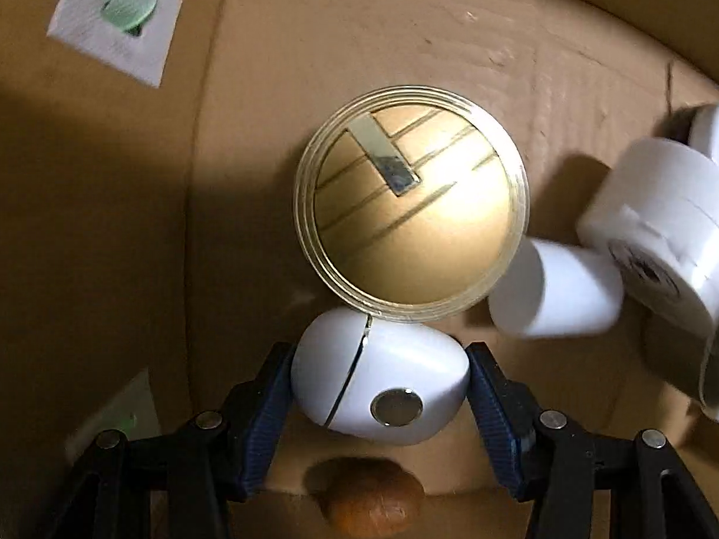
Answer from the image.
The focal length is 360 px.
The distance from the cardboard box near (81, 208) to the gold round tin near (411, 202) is 7.9 cm.
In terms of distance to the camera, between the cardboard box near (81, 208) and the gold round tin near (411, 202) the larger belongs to the gold round tin.
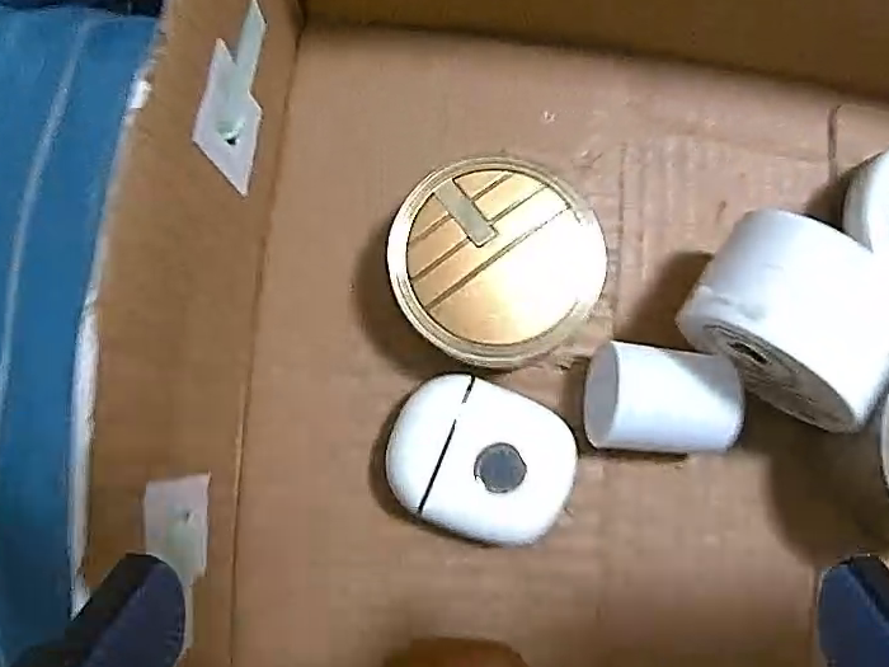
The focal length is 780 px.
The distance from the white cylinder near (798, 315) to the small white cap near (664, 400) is 4.8 cm.
